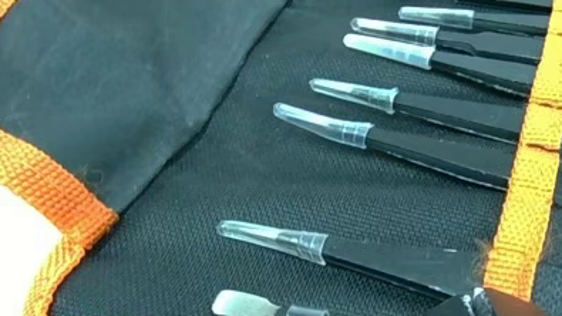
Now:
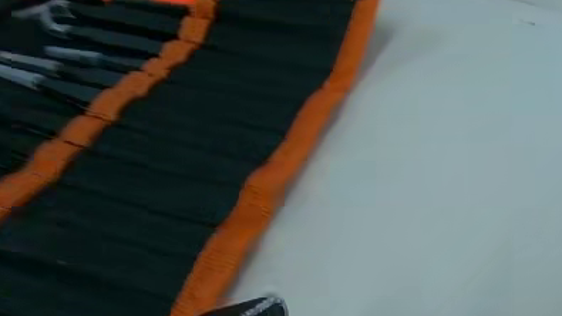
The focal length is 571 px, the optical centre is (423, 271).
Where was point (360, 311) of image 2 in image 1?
out of view
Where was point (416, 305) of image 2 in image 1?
out of view
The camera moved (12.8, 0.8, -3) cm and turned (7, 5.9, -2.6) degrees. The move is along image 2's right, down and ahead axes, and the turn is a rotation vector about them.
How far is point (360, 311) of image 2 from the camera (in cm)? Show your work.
In image 1: out of view, so can't triangulate
Estimated depth ≈ 14.8 cm
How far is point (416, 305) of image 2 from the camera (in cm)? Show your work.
In image 1: out of view, so can't triangulate
Estimated depth ≈ 15.0 cm
